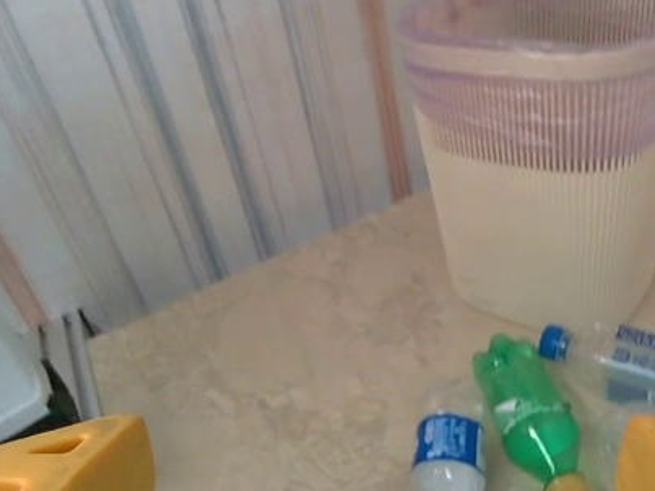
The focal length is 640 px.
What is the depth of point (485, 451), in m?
0.527
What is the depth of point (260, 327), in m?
0.724
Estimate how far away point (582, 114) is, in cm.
47.3
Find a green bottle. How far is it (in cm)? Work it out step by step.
Location: (533, 417)
Endpoints: (502, 439), (571, 411)
Span in the image = √((571 - 502)² + (439 - 411)²) = 74 px
Actual span ≈ 5.9 cm
Depth = focal length · actual span / span in the image = 640 · 5.9 / 74 = 51.0 cm
